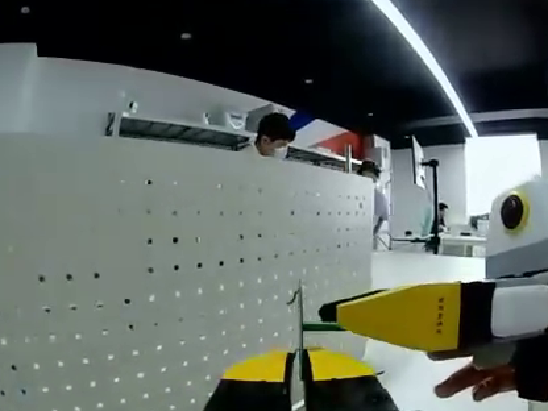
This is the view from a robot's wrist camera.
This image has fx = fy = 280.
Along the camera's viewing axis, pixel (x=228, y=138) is 2.83 meters out.
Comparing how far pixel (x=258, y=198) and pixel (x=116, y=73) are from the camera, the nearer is pixel (x=258, y=198).
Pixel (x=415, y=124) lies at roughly 4.48 meters from the camera.
